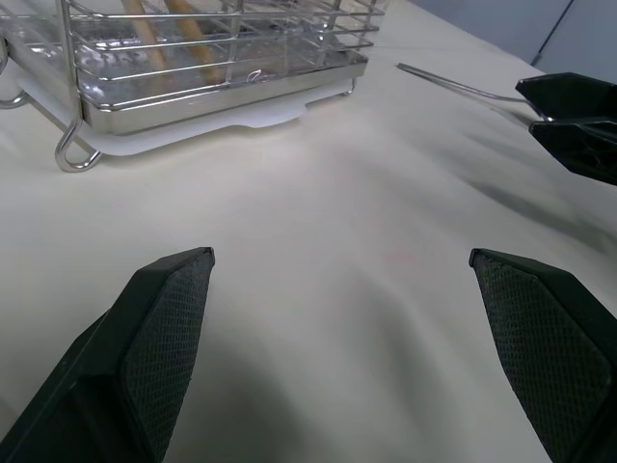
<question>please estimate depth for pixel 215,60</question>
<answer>~18.0 centimetres.</answer>
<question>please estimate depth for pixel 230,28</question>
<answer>~17.5 centimetres.</answer>
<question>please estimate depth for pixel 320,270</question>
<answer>~15.0 centimetres.</answer>
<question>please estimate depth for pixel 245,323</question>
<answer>~12.3 centimetres.</answer>
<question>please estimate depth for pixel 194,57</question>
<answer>~17.1 centimetres.</answer>
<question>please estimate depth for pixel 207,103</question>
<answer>~18.7 centimetres.</answer>
